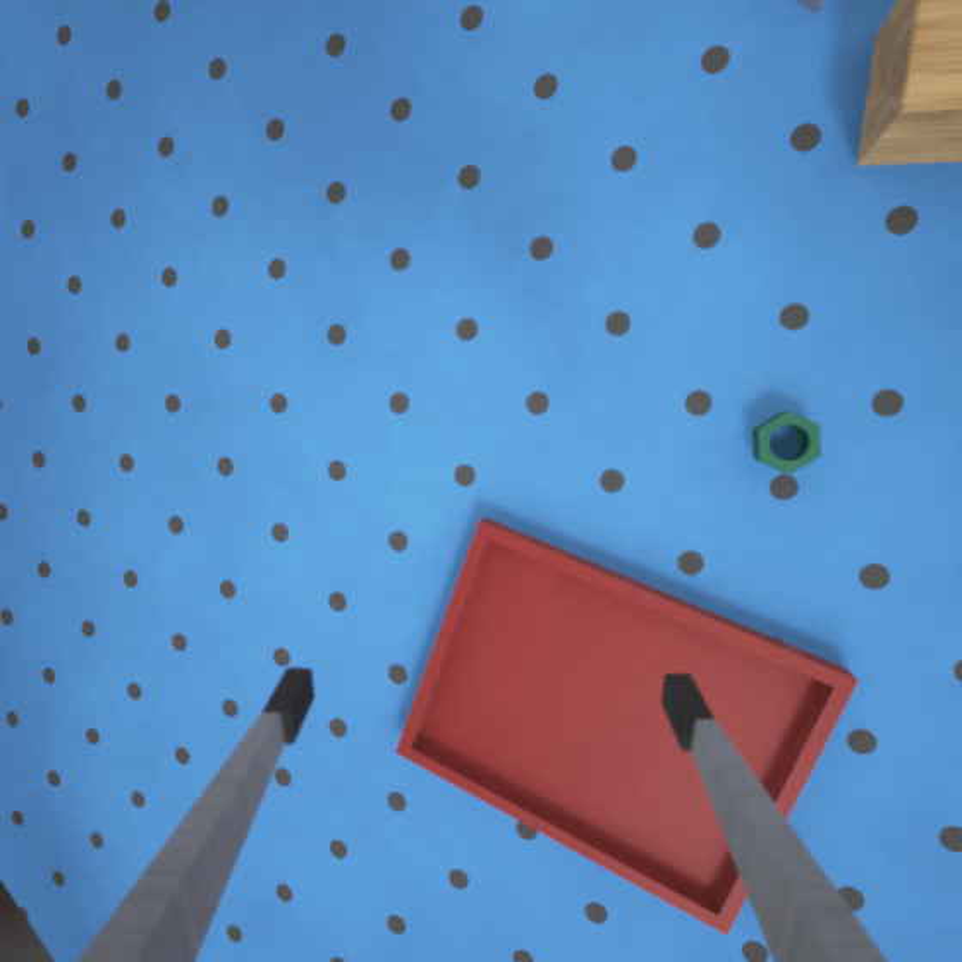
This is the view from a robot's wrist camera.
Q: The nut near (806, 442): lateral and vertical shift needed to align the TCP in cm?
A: Right 11.2 cm, up 3.5 cm.
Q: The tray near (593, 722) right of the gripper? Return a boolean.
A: True
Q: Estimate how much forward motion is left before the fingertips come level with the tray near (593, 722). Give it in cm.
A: Roughly 8.0 cm.
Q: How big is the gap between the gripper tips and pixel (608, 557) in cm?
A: Roughly 11.1 cm.
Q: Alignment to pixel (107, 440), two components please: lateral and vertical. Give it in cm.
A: Left 20.2 cm, up 1.3 cm.
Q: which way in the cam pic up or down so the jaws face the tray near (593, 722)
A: Down.
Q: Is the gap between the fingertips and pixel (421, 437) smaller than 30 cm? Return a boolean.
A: True
